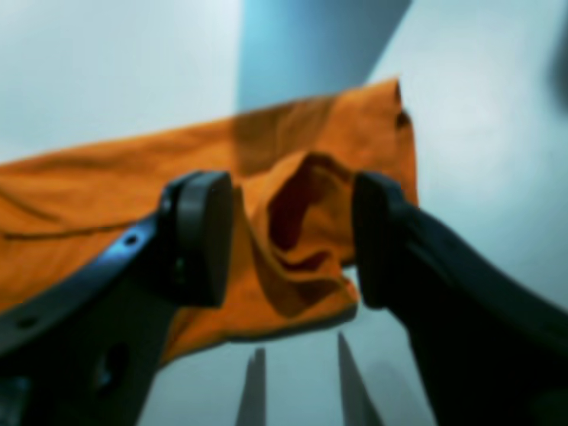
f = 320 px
For pixel (311, 230) versus pixel (58, 249), closer to the camera is pixel (311, 230).
Seen from the camera, pixel (207, 17) lies at a depth of 31 cm.
Pixel (286, 106) has a depth from the camera of 25 cm.
Pixel (5, 210) sits 30 cm from the camera.
